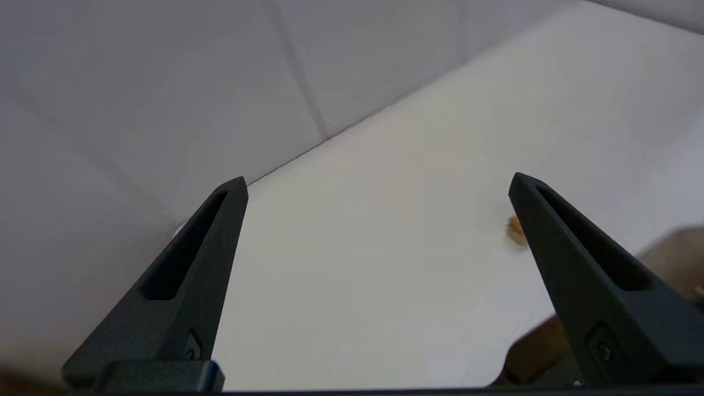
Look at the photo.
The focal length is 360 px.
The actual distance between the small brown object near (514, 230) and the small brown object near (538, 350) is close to 18 cm.
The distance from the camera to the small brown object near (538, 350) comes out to 49 cm.
